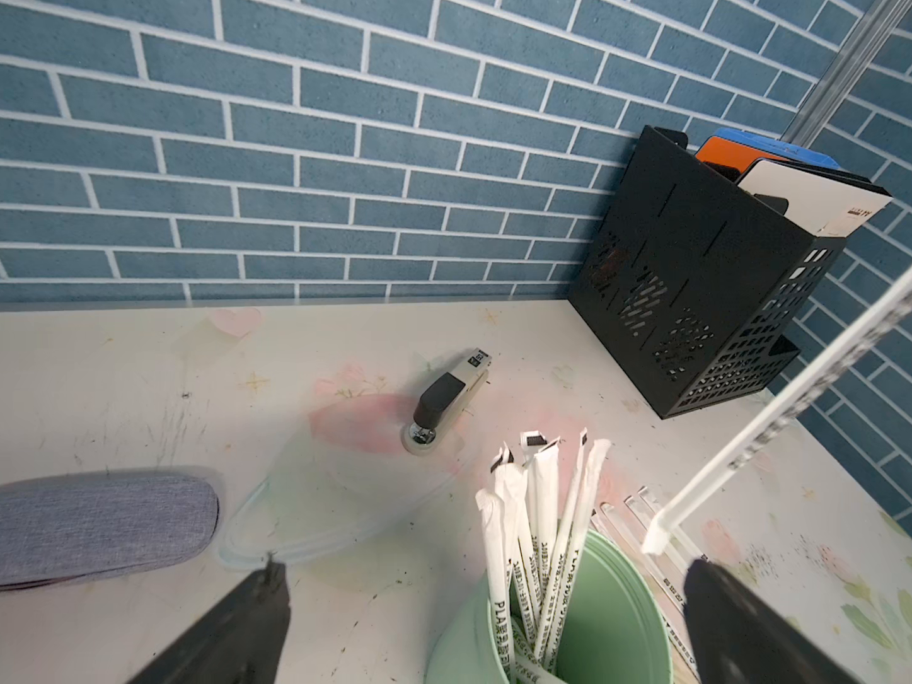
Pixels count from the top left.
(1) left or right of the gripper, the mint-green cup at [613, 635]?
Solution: right
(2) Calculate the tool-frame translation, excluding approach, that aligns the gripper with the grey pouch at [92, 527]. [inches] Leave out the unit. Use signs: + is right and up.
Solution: -10.8, -6.3
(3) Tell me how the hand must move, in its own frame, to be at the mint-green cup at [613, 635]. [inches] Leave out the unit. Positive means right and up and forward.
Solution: 2.9, -6.5, 3.2
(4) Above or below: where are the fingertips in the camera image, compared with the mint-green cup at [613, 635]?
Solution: above
